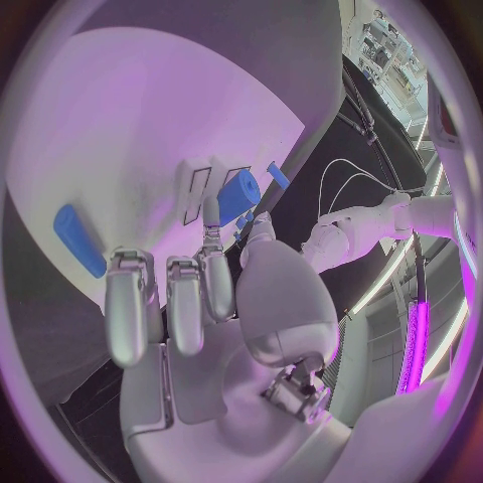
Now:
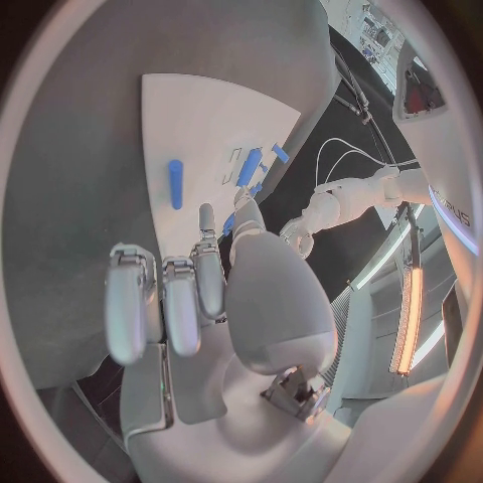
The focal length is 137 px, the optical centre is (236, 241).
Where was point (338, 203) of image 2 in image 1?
[346, 238]
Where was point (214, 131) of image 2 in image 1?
[146, 135]
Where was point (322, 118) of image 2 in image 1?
[324, 137]
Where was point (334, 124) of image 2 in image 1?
[337, 144]
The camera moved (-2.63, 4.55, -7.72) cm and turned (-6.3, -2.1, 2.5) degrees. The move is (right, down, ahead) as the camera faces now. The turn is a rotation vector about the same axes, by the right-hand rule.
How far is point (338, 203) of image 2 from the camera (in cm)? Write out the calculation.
In image 1: (346, 238)
Lens distortion: too large to triangulate
Estimated depth ≈ 32.5 cm
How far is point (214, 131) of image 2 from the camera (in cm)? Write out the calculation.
In image 1: (146, 135)
Lens distortion: too large to triangulate
Estimated depth ≈ 13.1 cm
